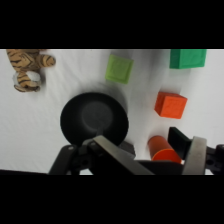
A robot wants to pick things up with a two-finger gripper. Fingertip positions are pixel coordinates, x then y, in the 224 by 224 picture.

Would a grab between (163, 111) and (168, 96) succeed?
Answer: No

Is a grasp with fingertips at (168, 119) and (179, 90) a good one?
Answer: Yes

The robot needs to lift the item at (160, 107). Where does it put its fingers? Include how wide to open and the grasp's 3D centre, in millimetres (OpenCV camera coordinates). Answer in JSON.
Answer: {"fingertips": [[163, 119], [174, 89]], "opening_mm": 85, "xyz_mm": [151, -24, 325]}

